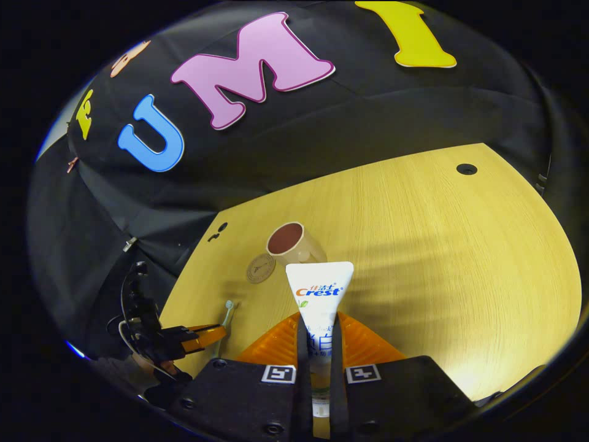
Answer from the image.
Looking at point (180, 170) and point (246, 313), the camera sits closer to point (246, 313).
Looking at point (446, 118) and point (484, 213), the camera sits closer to point (484, 213).
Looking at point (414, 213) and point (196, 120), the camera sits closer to point (414, 213).
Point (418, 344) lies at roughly 16.5 centimetres from the camera.
